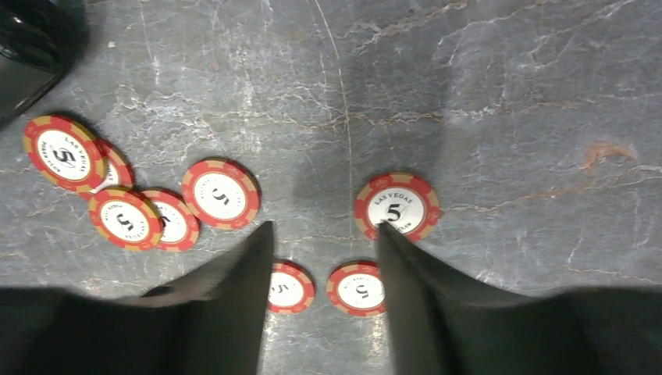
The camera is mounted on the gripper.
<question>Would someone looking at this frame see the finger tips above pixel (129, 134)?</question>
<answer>no</answer>
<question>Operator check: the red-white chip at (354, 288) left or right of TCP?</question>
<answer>right</answer>
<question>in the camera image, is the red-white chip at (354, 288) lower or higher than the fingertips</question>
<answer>lower</answer>
